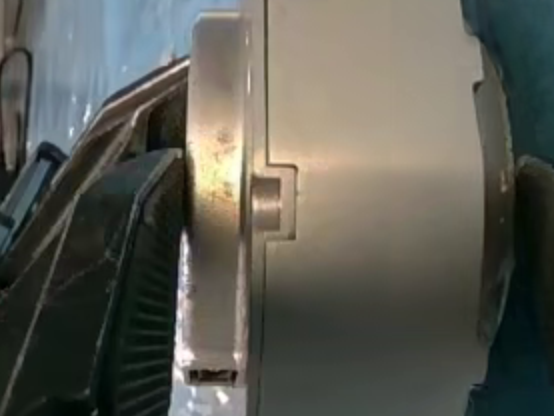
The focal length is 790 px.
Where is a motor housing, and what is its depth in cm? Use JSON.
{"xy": [353, 219], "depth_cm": 8.8}
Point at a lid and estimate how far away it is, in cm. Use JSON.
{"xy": [221, 219], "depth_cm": 9.9}
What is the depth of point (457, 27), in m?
0.101
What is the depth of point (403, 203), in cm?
8.9
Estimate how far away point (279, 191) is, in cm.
8.9
